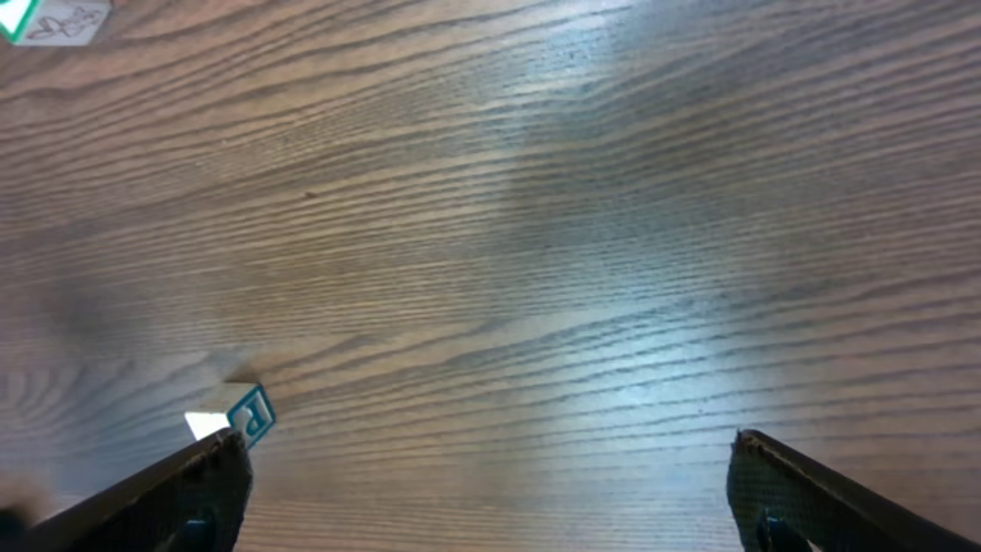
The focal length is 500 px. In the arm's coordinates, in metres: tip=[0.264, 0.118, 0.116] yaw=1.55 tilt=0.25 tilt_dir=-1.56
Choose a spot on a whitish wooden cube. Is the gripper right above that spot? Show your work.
Whitish wooden cube: pixel (236, 407)
Spot straight below the gripper: (564, 233)
Error right in the image ≈ -0.172 m
Error up in the image ≈ -0.114 m
Image right, in the arm's axes = (cos(yaw), sin(yaw)) = (cos(1.55), sin(1.55)) = (0.021, 1.000)
Image up, in the arm's axes = (-sin(yaw), cos(yaw)) = (-1.000, 0.021)
Move = error right × image right + error up × image up = -0.172 × (0.021, 1.000) + (-0.114) × (-1.000, 0.021) = (0.110, -0.174) m
Target = tip + move = (0.264, 0.118) + (0.110, -0.174) = (0.374, -0.056) m
Length of the move = √(0.110² + (-0.174)²) = 0.206 m
Lined up (within 0.02 m)? 0.206 ≥ 0.02, so no
